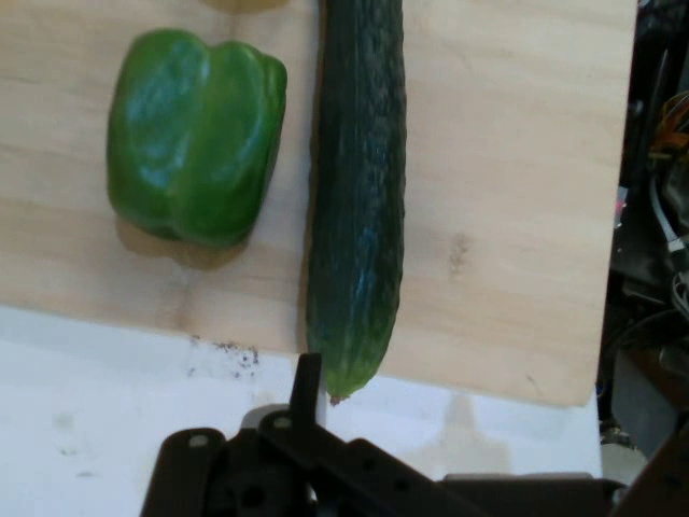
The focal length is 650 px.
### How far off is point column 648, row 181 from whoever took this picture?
619 millimeters

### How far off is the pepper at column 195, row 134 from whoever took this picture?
240 millimeters

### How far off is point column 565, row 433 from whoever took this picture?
302 millimeters

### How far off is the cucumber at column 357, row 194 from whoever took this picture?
251 millimeters

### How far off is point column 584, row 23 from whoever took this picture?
323 millimeters

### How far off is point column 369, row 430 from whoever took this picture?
299 millimeters

